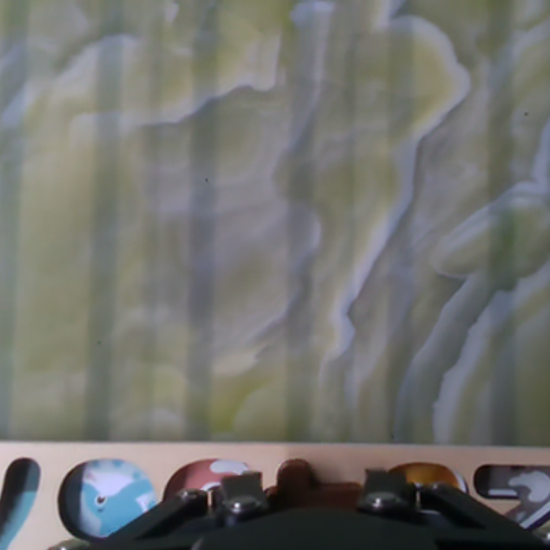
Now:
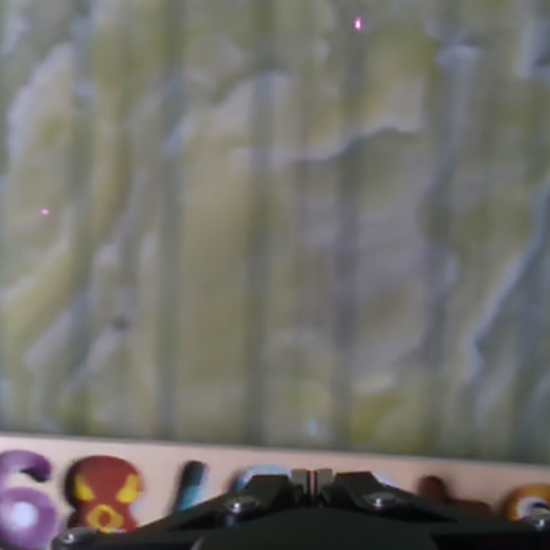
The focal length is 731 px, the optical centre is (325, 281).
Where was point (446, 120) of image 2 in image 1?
[302, 76]
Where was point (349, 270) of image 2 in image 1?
[204, 237]
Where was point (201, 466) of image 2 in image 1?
[36, 466]
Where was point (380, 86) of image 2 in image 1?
[231, 45]
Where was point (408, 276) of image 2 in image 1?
[268, 241]
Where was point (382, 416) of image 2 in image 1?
[245, 399]
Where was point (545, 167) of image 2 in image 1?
[409, 119]
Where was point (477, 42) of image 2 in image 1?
out of view
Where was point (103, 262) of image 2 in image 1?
out of view
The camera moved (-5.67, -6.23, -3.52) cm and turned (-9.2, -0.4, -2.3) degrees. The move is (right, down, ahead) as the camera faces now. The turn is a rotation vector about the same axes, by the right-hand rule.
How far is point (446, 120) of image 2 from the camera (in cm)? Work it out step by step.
In image 1: (302, 76)
Lens distortion: small
With the camera's turn undone = (302, 76) rotated by (9.2, 0.4, 2.3) degrees = (317, -58)
Shift in y = -58 - 120 = -178 px
Pixels from centre = -58 - 281 = -339 px
Depth = (focal length × move down - pixels from centre × move ahead) / shift = (731 × (-6.23) - (-339) × (-3.52)) / (-178) = (-4554.13 - 1193.28) / (-178) = -5747.41 / (-178) = 32.3 cm
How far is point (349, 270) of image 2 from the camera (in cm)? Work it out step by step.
In image 1: (204, 237)
Lens distortion: small
With the camera's turn undone = (204, 237) rotated by (9.2, 0.4, 2.3) degrees = (211, 112)
Shift in y = 112 - 270 = -158 px
Pixels from centre = 112 - 281 = -169 px
Depth = (focal length × move down - pixels from centre × move ahead) / shift = (731 × (-6.23) - (-169) × (-3.52)) / (-158) = (-4554.13 - 594.88) / (-158) = -5149.01 / (-158) = 32.6 cm
